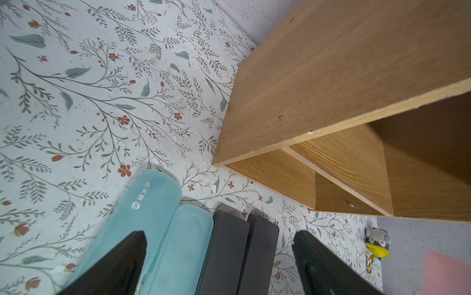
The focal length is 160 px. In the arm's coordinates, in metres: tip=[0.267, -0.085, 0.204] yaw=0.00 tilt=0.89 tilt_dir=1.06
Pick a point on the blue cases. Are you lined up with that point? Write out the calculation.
Blue cases: at (163, 217)
Where the gripper would land if lowered straight down: (160, 213)
Error right in the image ~ 0.004 m
Error up in the image ~ -0.005 m
Image right, in the arm's axes = (cos(yaw), sin(yaw)) = (cos(0.00), sin(0.00)) = (1.000, 0.000)
Image up, in the arm's axes = (-sin(yaw), cos(yaw)) = (0.000, 1.000)
Move = error right * image right + error up * image up = 0.004 * (1.000, 0.000) + (-0.005) * (0.000, 1.000) = (0.004, -0.005) m
Target = tip + move = (0.267, -0.085) + (0.004, -0.005) = (0.271, -0.090) m
Distance to move = sqrt(0.004**2 + (-0.005)**2) = 0.006 m
Lined up (within 0.02 m)? 0.006 < 0.02, so yes
